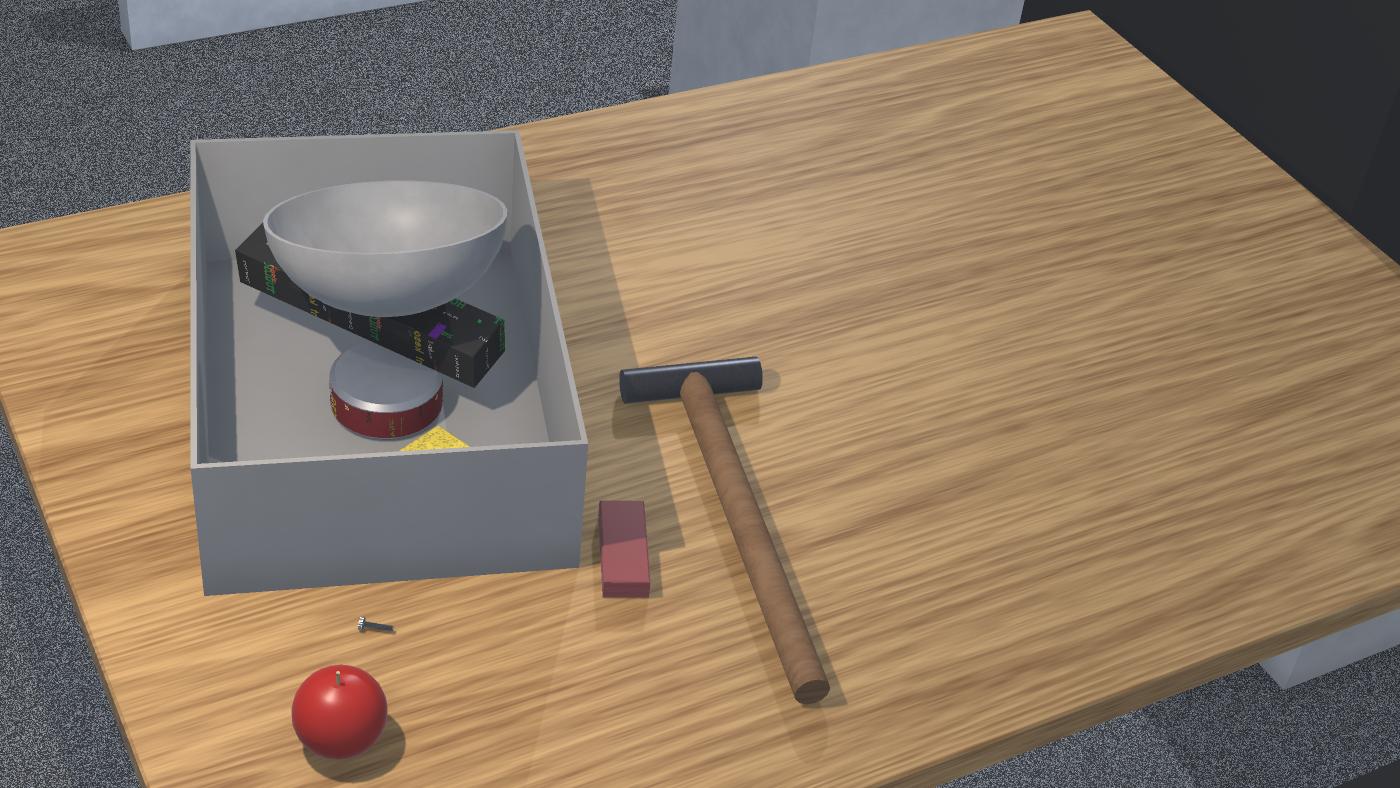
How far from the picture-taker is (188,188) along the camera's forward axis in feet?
9.55

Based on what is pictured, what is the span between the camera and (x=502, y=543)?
4.479ft

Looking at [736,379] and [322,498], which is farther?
[736,379]

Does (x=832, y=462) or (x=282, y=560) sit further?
(x=832, y=462)

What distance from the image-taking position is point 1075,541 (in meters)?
1.46

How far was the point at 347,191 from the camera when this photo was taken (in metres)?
1.50

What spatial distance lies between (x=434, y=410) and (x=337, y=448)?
0.08 m

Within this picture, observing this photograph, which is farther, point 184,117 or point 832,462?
point 184,117

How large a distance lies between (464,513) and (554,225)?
1.419 feet

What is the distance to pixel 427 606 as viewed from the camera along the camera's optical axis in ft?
4.45

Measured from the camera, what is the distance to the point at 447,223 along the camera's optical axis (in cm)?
150.8

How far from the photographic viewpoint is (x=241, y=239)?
1610 mm

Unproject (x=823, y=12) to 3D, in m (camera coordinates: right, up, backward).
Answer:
(0.171, 0.527, -2.703)

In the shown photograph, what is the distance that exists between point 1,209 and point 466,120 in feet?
2.36

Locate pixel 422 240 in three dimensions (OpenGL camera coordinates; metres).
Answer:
(-0.214, 0.119, -1.511)

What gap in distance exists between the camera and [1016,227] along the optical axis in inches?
69.56

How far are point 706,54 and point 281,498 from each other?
1.85m
